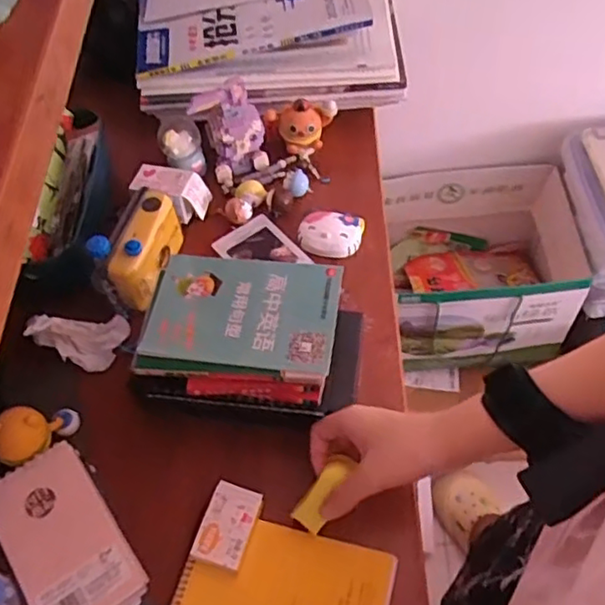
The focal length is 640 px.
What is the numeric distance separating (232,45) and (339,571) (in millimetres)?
541

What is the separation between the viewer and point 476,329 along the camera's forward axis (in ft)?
3.596

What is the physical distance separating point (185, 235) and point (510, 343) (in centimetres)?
72.6

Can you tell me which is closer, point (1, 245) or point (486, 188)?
point (1, 245)

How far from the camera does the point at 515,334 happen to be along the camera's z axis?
1.132 m

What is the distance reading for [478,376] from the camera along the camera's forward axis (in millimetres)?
1248

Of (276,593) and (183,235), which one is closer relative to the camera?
(276,593)

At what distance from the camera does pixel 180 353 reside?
48.7 centimetres

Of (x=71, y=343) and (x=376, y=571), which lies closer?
(x=376, y=571)

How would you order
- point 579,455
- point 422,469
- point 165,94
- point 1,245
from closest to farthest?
1. point 1,245
2. point 579,455
3. point 422,469
4. point 165,94

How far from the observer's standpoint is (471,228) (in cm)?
125.4

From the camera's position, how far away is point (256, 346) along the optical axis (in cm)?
48.6

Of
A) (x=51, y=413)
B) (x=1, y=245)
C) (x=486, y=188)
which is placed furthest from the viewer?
(x=486, y=188)

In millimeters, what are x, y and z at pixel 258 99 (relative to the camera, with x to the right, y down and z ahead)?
(-49, -227, 711)

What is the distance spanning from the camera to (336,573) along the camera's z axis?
18.75 inches

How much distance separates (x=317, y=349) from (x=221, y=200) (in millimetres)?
259

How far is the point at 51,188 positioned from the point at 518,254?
0.923 m

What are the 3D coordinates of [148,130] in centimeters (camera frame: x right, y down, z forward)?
(-18.6, -20.8, 77.0)

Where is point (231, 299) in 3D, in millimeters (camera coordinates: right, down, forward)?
(-57, -2, 511)

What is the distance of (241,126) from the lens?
0.672 m

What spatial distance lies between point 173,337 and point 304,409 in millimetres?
116

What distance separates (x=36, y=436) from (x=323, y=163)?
415mm

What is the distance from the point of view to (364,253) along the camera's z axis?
644mm
